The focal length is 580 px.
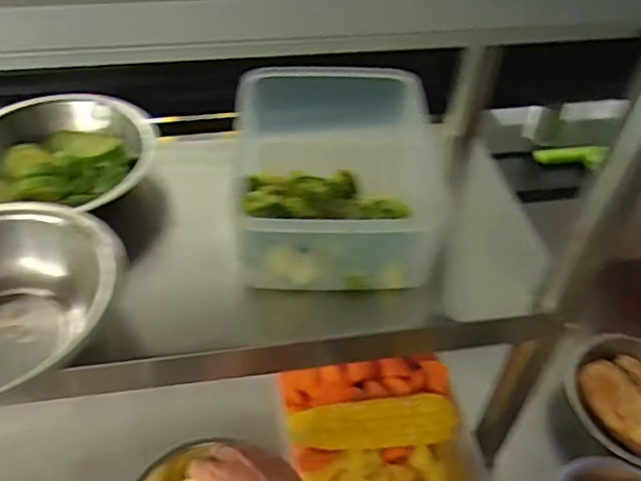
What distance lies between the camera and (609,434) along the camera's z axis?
671mm

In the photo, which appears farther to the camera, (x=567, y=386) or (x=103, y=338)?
(x=567, y=386)

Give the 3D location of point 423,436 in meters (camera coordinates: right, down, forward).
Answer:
(0.107, 0.203, 0.600)

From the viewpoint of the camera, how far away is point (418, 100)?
0.561 meters

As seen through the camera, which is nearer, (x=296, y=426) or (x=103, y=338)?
(x=103, y=338)

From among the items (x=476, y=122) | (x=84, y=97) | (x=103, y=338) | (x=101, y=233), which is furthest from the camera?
(x=476, y=122)

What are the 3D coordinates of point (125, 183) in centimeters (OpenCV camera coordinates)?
(-17.5, -5.1, 51.8)

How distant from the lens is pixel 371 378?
651mm

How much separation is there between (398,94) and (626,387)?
17.14 inches

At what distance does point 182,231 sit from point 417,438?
322 mm

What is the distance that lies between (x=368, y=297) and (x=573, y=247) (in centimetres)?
16.8

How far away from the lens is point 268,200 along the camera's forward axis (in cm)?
47.7

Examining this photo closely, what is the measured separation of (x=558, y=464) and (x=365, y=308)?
0.422 meters

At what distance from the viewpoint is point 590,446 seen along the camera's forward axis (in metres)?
0.714

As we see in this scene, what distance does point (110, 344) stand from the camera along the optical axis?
50.3 cm

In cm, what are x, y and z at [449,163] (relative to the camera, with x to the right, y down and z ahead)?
(15.2, -9.0, 68.0)

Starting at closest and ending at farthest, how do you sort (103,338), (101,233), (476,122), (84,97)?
(101,233), (103,338), (84,97), (476,122)

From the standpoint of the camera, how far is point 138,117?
573 millimetres

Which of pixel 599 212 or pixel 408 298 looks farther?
pixel 408 298

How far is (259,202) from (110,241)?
12.0 centimetres

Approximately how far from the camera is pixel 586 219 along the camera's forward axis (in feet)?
1.360

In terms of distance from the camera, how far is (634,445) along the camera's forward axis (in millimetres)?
657

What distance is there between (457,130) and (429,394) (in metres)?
0.297
